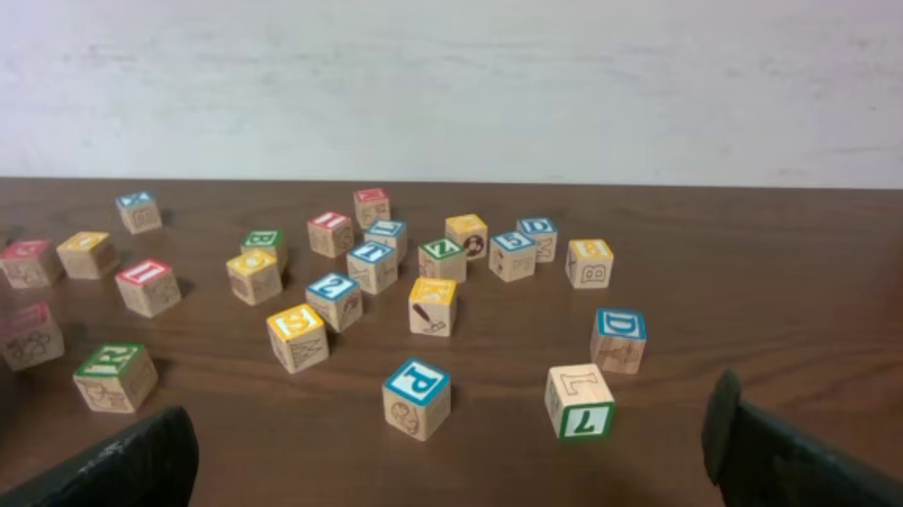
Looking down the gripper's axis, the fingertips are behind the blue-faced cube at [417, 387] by 16.2 cm.
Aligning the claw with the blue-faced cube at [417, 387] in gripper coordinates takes 1.7 cm to the left and 11.0 cm down.
